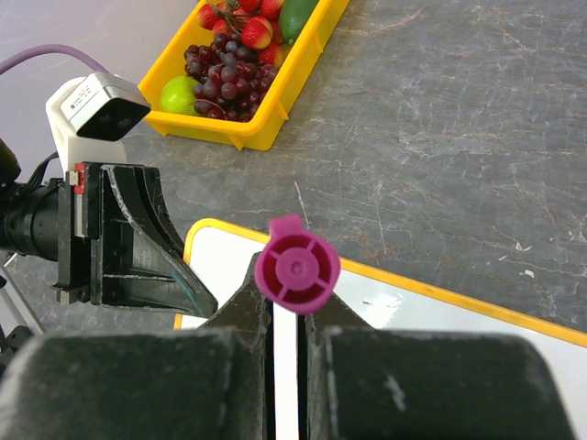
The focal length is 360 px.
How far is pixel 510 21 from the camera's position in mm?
439

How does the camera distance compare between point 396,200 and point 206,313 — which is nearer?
point 206,313

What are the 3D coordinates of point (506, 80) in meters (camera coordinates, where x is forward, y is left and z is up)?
(0.401, -0.243, 0.159)

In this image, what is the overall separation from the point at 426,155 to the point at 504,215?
10.2 centimetres

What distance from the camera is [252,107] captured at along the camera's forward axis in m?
0.472

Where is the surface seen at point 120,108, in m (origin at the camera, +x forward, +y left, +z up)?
(0.236, 0.113, 0.074)

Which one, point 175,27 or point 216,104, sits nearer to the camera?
point 216,104

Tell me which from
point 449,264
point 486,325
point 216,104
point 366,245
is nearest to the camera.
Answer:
point 486,325

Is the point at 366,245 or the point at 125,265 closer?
the point at 125,265

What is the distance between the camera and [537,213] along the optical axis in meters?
0.324

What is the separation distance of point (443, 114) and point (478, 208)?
0.127 meters

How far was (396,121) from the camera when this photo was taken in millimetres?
425

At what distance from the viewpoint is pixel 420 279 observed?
1.089ft

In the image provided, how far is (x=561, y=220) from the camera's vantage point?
1.033ft

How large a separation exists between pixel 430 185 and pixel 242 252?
231 mm

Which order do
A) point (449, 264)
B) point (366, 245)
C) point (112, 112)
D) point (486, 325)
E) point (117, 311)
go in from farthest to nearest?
1. point (117, 311)
2. point (366, 245)
3. point (449, 264)
4. point (112, 112)
5. point (486, 325)

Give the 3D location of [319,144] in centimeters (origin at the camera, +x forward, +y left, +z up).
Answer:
(44.8, -3.5, 9.5)

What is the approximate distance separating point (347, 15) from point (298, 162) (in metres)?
0.278

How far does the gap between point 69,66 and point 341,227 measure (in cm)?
50.8

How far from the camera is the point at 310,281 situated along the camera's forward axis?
0.246 feet

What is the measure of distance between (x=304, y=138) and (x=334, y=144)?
4.3 centimetres

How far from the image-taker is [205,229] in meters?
0.244

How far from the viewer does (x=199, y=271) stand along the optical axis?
24.8 centimetres
